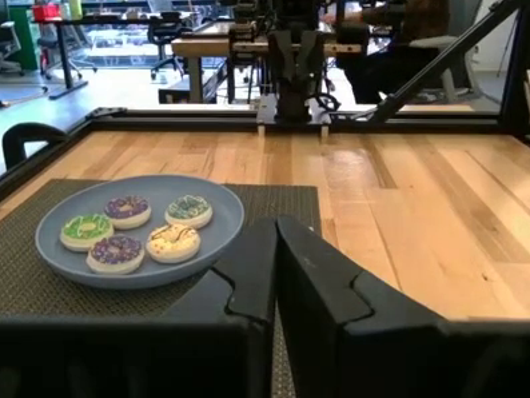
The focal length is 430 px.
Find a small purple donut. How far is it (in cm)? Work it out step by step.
Pixel: (126, 206)
Edges: (106, 207), (148, 207)
Span in pixels = 148 - 106 = 42 px
Physical span ≈ 4.6 cm
Depth = focal length * physical span / span in pixels = 430 * 4.6 / 42 = 47.1 cm
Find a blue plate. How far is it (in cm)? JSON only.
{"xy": [159, 188], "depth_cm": 50.9}
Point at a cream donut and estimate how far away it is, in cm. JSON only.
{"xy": [188, 210], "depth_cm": 45.4}
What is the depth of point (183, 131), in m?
0.77
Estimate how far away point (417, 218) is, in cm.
47.1
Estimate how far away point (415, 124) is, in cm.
73.6
